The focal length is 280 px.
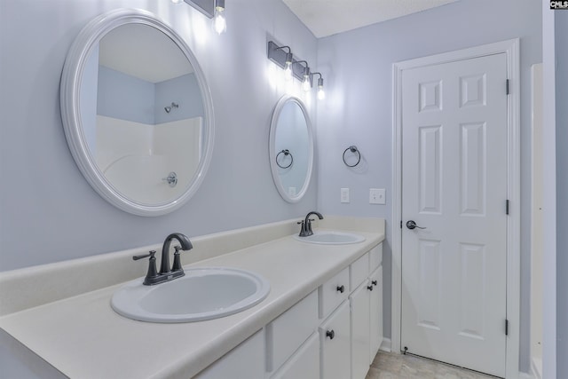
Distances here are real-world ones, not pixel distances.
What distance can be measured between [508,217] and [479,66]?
3.25 ft

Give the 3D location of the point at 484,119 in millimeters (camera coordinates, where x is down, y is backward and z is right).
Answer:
(-455, -1848, 1298)

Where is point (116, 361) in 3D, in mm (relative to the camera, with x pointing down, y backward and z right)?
(337, -558, -328)

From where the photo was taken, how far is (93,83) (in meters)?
0.94

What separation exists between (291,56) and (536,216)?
1791mm

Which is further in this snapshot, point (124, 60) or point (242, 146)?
point (242, 146)

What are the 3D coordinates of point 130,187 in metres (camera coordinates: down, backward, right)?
(-0.01, -1.04, -0.56)

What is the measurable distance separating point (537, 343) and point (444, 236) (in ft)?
2.53

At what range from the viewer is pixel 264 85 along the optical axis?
1789 millimetres

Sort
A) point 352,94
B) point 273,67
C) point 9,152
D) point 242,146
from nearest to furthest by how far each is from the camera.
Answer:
point 9,152 < point 242,146 < point 273,67 < point 352,94

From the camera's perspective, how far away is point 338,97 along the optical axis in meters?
2.35

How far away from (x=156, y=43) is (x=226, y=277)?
973 millimetres

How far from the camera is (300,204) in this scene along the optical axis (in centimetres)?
220

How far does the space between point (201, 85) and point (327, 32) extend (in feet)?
4.97

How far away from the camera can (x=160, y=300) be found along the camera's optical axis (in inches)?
37.7

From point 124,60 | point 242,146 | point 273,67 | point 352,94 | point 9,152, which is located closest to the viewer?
point 9,152

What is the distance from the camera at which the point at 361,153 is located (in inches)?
88.9

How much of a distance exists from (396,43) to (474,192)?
1222 mm

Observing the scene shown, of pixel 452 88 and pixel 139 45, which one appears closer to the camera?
pixel 139 45

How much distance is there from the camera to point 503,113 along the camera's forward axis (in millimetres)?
1794

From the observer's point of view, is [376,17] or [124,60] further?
[376,17]

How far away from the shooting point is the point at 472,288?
1.89 m

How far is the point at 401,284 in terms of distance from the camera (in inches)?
82.4
